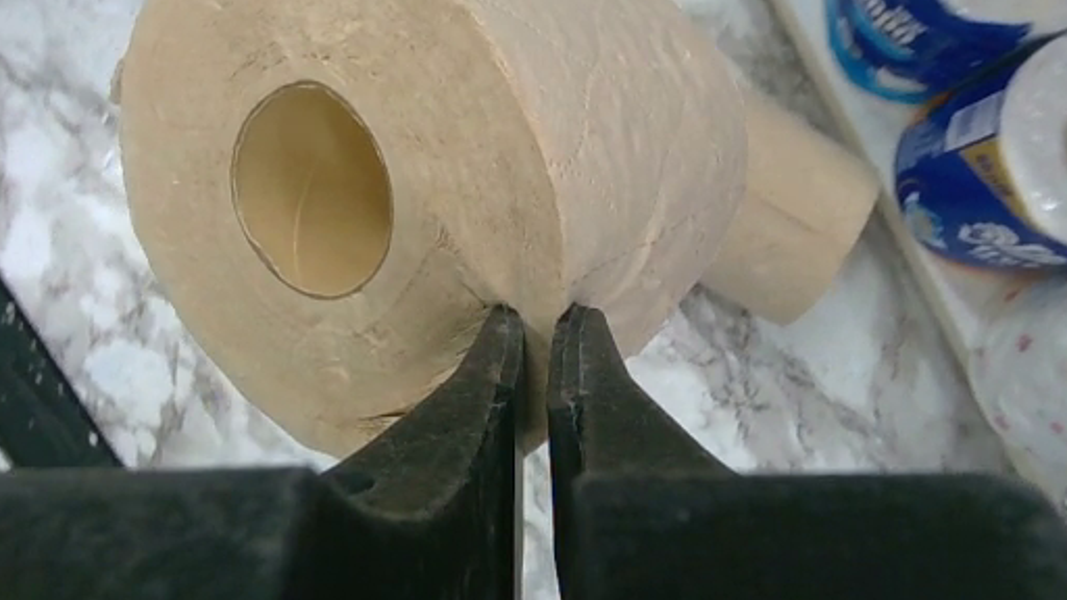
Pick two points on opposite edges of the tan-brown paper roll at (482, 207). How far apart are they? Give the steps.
Real span ≈ 13.0 cm
Edge pixels: (122, 128), (709, 258)
Apparent span = √((709 − 122)² + (258 − 128)²) = 601 px
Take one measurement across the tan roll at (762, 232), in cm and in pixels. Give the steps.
Real span ≈ 9.7 cm
Edge pixels: (728, 296), (817, 134)
Apparent span = √((817 − 728)² + (296 − 134)²) = 185 px
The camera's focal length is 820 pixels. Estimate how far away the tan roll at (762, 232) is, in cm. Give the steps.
Distance = focal length × real span ÷ apparent span = 820 × 9.7 ÷ 185 = 43.0 cm
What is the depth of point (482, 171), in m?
0.134
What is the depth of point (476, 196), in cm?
13.6
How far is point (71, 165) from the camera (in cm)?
49.5
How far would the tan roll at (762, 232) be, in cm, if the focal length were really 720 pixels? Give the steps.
Distance = focal length × real span ÷ apparent span = 720 × 9.7 ÷ 185 = 37.8 cm
